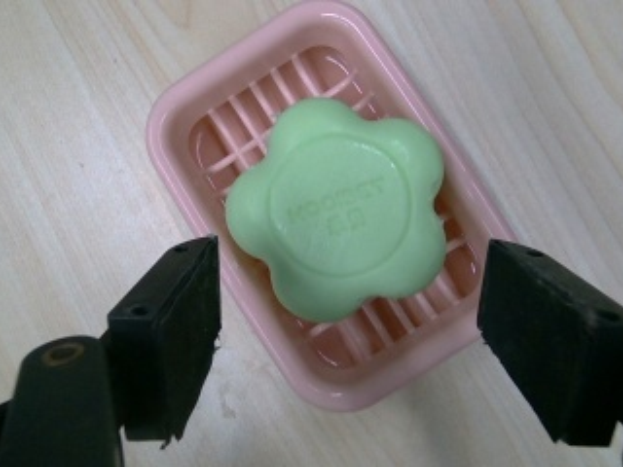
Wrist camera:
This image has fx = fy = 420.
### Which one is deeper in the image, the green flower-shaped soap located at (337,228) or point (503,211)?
point (503,211)

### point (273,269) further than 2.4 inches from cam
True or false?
True.

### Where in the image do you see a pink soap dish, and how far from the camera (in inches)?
(189,121), 5.4 inches

